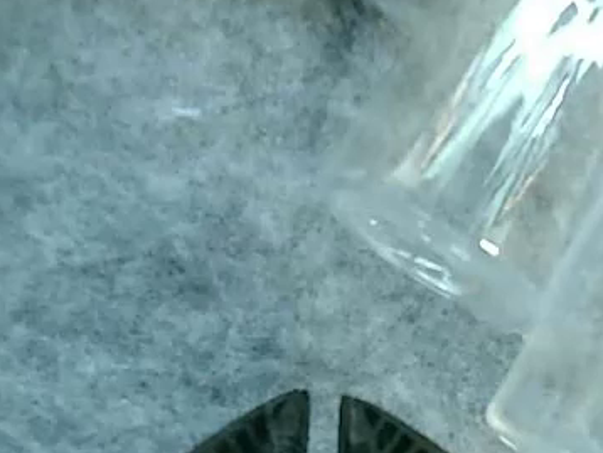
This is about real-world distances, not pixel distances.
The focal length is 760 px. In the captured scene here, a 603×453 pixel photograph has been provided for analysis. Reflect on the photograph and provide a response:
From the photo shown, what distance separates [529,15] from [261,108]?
0.053m

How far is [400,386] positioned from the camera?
0.130m

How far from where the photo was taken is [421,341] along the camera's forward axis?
13.2cm

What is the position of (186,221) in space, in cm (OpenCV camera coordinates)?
(-2.0, -0.1, 13.3)

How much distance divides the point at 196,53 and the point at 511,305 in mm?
71

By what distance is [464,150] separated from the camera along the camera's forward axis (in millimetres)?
137

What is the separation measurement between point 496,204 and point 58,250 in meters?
0.076

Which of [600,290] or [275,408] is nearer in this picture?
[275,408]

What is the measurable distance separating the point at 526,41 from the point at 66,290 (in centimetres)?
9.3

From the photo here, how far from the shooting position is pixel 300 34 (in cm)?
13.9

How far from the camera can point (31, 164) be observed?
5.24 inches

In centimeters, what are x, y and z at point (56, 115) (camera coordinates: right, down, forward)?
(-4.1, -1.8, 13.5)

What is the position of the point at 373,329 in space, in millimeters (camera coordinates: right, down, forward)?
(12, 18, 132)

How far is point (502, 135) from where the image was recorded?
0.138 metres

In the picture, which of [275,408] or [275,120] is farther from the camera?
[275,120]

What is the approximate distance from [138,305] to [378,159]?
0.048 m

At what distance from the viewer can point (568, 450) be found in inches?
5.14

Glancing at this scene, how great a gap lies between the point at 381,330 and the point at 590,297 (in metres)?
0.039

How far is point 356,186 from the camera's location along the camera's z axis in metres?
0.135

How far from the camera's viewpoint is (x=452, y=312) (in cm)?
13.3
